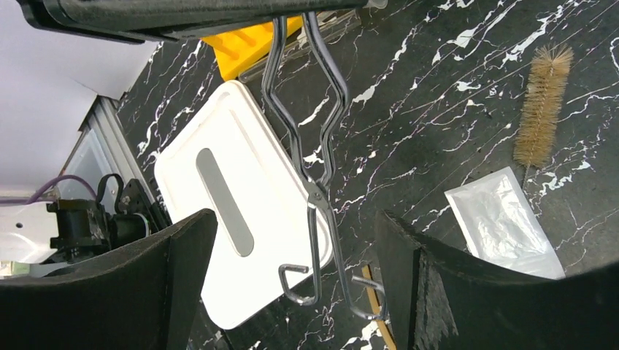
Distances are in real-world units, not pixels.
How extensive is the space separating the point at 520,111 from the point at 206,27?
10.95 inches

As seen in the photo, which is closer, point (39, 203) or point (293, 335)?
point (293, 335)

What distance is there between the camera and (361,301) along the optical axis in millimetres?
333

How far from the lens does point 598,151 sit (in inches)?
9.81

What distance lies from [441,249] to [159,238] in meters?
0.089

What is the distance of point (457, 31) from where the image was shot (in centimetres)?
31.1

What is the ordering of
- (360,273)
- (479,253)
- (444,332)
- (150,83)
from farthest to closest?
(150,83)
(360,273)
(479,253)
(444,332)

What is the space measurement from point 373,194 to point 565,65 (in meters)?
0.194

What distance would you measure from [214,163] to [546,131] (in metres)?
0.375

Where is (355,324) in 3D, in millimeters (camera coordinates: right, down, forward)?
(48, 155, 334)

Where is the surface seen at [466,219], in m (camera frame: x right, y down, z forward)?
(0.143, 0.038, 0.288)

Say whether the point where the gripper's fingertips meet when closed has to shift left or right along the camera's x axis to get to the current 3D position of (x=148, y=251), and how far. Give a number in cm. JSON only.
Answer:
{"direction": "left", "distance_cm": 3.9}

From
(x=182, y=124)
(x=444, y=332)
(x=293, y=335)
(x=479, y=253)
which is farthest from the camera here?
(x=182, y=124)

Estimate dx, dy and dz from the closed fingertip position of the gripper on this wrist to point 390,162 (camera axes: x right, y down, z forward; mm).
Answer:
(92, -34, 183)

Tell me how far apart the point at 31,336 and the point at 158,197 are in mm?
513

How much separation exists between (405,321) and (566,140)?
0.832ft

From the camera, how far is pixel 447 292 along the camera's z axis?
0.232 feet

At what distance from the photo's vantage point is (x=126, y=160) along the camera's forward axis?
58.1 cm

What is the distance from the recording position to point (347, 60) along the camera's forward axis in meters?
0.369

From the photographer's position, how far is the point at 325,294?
1.161ft

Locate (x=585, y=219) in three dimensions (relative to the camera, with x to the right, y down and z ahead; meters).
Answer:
(0.219, 0.033, 0.249)

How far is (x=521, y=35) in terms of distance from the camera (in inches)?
11.14

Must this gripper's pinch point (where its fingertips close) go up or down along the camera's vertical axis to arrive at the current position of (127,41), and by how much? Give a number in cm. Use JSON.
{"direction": "up", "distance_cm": 7.1}

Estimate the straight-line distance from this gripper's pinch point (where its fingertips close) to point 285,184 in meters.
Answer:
0.237

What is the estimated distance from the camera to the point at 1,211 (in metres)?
0.360

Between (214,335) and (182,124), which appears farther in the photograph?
(182,124)

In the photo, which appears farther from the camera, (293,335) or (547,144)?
(293,335)
